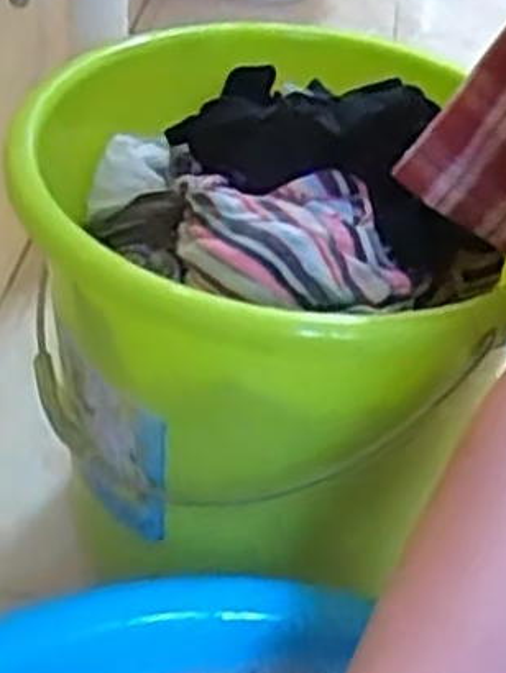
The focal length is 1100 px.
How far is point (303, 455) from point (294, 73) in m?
0.28

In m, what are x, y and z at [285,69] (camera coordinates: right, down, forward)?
(0.021, -0.175, 0.707)

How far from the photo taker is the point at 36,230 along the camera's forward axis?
1.754 feet

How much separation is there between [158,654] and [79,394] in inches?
6.00

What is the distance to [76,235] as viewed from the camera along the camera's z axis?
20.11 inches

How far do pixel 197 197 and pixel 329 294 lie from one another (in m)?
0.09

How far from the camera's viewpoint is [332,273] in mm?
536

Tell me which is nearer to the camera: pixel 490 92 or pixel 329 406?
pixel 490 92

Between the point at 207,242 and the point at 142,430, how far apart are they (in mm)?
106

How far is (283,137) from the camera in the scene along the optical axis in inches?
22.94

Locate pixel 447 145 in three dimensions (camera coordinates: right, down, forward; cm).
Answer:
(8.6, -8.5, 47.7)

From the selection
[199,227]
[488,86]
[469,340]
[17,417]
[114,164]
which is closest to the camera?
[488,86]

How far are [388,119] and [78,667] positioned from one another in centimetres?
30.7

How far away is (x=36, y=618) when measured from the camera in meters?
0.52

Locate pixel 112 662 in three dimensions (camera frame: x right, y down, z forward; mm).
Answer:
(-63, 147, 524)

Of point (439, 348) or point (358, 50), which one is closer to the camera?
point (439, 348)

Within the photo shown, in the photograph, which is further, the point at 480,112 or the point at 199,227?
the point at 199,227

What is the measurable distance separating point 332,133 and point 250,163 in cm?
5.3

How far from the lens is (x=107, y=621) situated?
52.8 centimetres

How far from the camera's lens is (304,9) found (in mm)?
1441

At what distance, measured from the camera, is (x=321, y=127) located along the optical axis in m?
0.57

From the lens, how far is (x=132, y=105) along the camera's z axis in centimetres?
68.1

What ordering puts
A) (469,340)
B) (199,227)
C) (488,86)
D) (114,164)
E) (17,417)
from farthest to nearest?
1. (17,417)
2. (114,164)
3. (199,227)
4. (469,340)
5. (488,86)
